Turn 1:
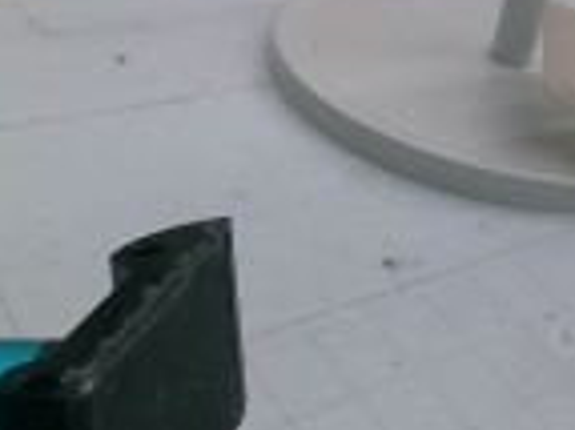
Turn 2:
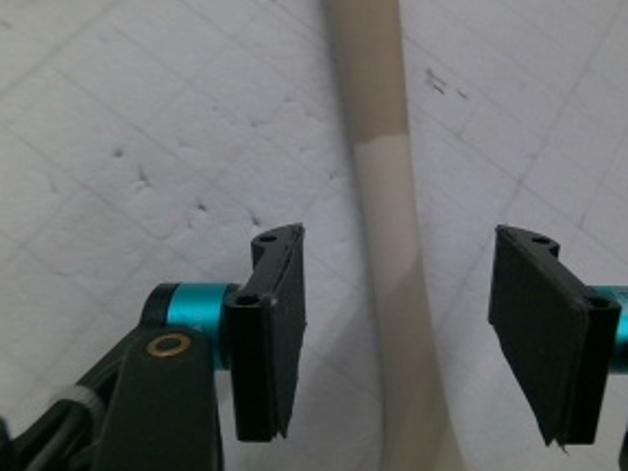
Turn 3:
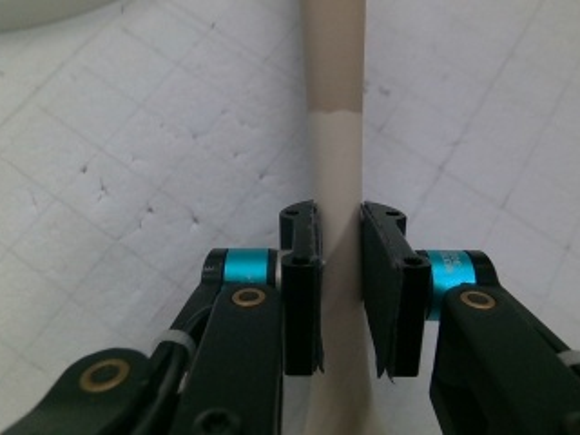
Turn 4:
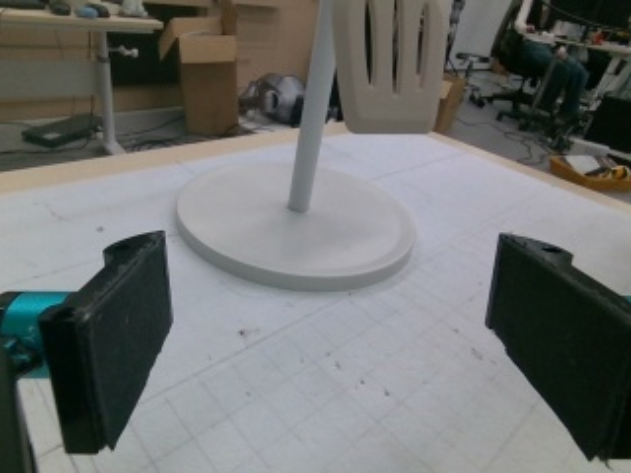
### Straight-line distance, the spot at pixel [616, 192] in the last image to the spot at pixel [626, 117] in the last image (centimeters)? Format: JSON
{"value_cm": 89.0}

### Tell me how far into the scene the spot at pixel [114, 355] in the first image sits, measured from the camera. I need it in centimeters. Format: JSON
{"value_cm": 7.4}

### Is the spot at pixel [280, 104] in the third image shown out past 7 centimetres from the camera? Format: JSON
{"value": true}

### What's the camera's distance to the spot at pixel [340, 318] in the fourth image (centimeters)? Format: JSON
{"value_cm": 28.2}

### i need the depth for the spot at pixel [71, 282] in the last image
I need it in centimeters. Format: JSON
{"value_cm": 26.7}

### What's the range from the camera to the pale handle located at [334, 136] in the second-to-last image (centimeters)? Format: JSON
{"value_cm": 9.3}

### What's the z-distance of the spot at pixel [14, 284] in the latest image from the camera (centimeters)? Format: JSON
{"value_cm": 25.7}

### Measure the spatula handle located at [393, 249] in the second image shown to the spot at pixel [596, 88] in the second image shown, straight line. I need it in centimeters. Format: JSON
{"value_cm": 10.1}

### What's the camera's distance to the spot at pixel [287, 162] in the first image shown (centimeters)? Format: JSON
{"value_cm": 31.6}

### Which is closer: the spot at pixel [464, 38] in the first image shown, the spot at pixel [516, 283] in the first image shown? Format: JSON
{"value": "spot at pixel [516, 283] in the first image shown"}

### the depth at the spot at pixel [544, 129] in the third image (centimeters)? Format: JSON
{"value_cm": 13.7}

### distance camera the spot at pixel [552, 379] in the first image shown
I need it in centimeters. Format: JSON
{"value_cm": 23.7}

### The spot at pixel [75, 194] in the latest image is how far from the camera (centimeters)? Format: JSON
{"value_cm": 36.4}

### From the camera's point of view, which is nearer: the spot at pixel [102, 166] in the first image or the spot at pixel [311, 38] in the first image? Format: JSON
{"value": "spot at pixel [102, 166] in the first image"}

